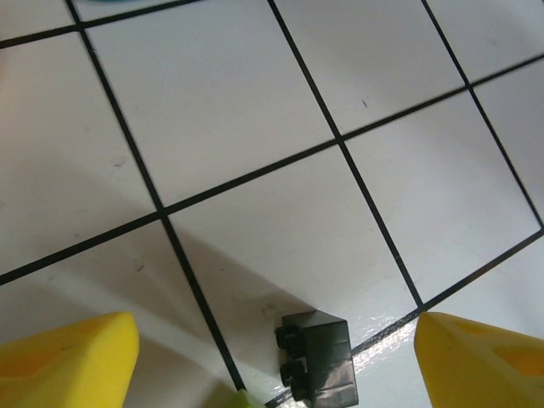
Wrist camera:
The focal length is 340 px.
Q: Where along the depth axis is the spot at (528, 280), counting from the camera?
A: 19.4 cm
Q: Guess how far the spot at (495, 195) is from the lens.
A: 19.9 cm
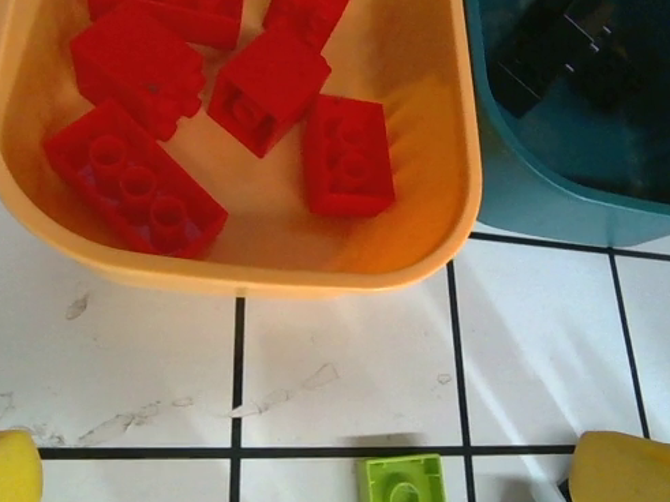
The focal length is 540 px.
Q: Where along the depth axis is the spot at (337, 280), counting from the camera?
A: 16.3 cm
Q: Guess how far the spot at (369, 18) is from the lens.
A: 28.1 cm
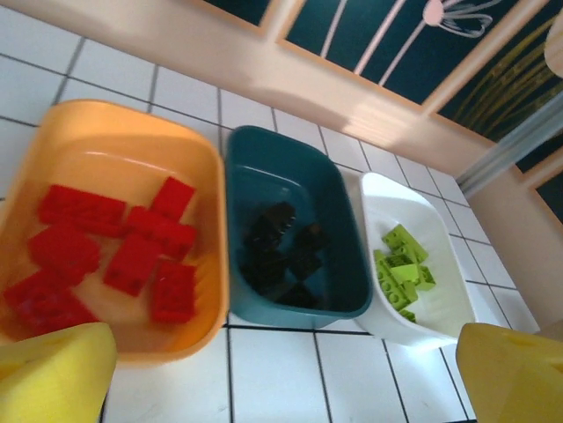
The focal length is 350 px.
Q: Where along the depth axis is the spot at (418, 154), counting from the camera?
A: 77.8 cm
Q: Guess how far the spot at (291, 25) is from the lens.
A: 51.9 cm
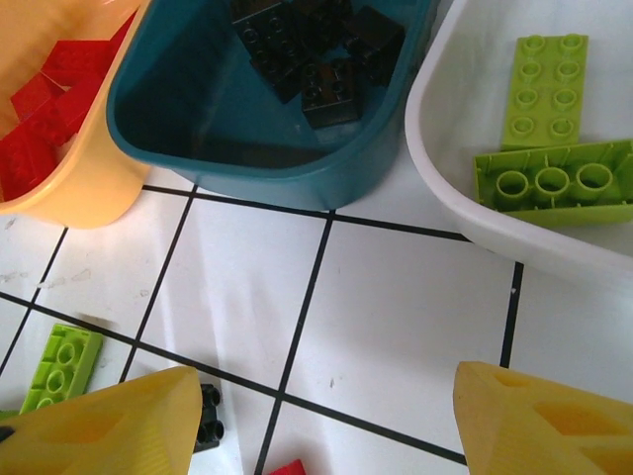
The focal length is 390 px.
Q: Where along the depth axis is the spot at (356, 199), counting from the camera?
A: 21.3 cm
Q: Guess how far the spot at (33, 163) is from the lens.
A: 28.0 cm
